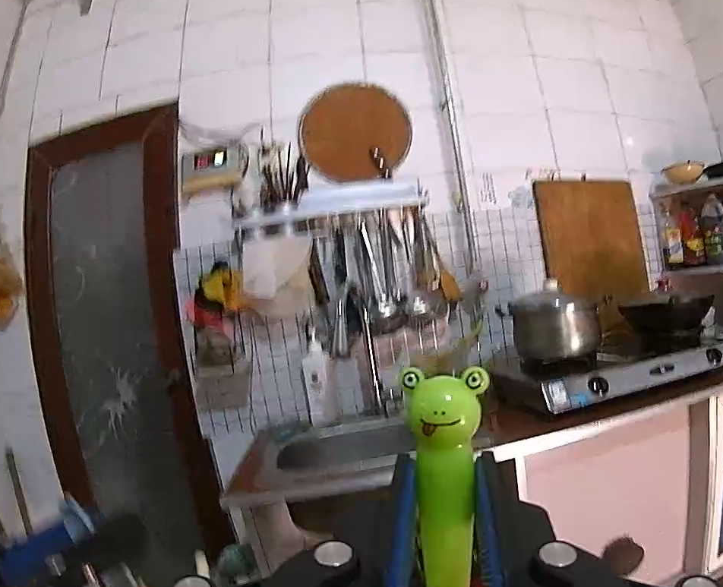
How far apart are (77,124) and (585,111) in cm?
193.3

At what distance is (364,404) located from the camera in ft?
4.665

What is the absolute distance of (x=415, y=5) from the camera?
1563 millimetres

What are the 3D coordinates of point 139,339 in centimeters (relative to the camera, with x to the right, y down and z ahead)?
(-74.6, 13.4, 143.1)

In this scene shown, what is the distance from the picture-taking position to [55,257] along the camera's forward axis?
1423mm

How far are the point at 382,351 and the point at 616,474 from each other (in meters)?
0.763

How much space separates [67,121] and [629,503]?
2.226 metres

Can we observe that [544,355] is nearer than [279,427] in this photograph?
Yes

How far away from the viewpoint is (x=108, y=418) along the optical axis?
1412mm

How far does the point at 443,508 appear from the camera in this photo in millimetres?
107

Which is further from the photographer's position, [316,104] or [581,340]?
[316,104]

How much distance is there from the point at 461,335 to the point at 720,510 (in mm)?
980

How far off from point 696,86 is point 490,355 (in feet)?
5.638

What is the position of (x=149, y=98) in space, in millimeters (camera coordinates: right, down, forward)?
(-783, -707, 1465)

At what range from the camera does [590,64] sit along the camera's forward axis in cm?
161.4

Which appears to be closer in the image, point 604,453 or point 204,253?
point 604,453

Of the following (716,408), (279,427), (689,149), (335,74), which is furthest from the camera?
(689,149)

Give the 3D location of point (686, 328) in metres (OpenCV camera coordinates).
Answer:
(0.937, 0.083, 1.120)

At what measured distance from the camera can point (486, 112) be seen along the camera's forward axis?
1.552 m

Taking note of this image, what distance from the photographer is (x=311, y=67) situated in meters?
1.513

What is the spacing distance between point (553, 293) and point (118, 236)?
1382 mm

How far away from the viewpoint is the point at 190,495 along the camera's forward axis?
55.38 inches

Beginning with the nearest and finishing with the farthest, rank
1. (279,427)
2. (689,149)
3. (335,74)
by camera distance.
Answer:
1. (279,427)
2. (335,74)
3. (689,149)
